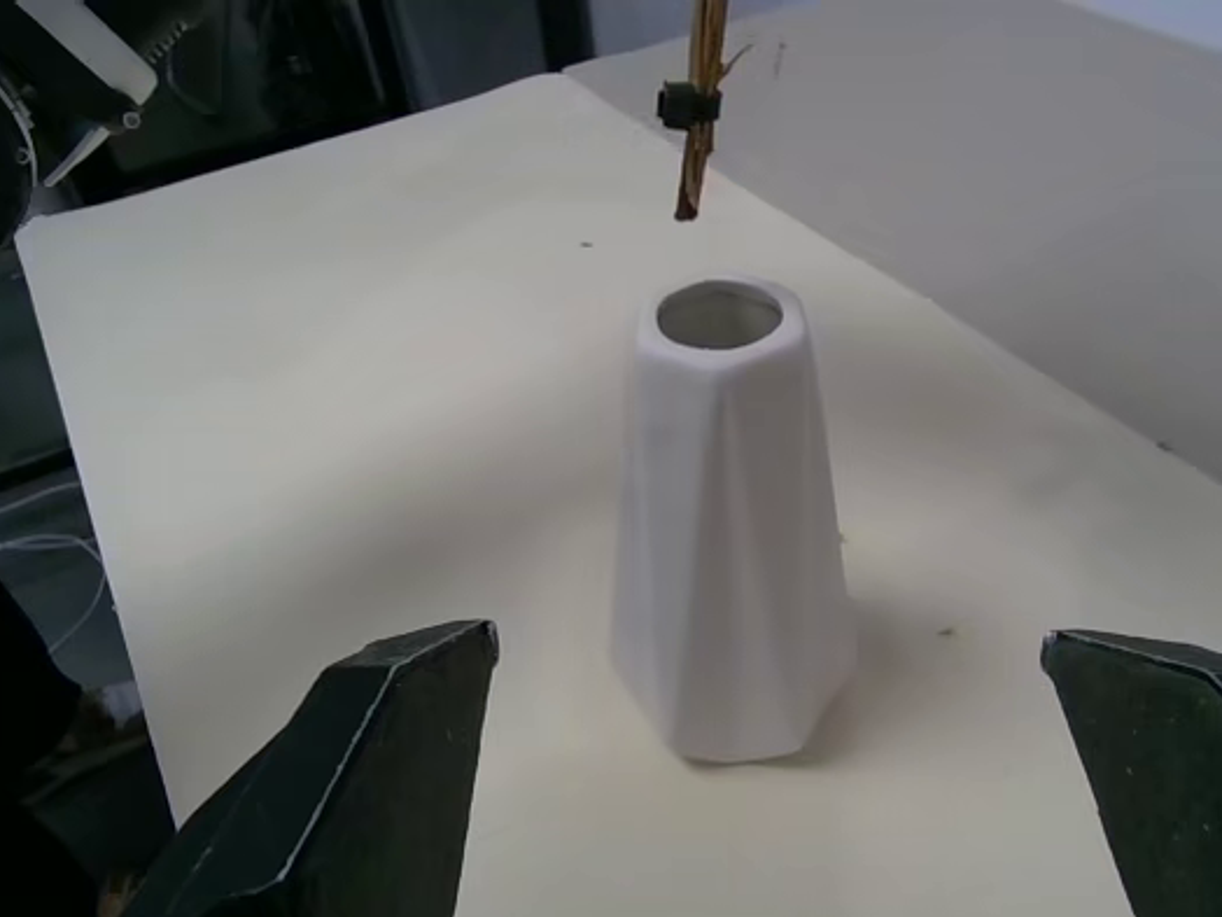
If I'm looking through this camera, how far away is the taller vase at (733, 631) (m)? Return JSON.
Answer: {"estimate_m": 0.256}
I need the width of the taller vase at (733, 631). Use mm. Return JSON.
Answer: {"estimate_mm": 59}
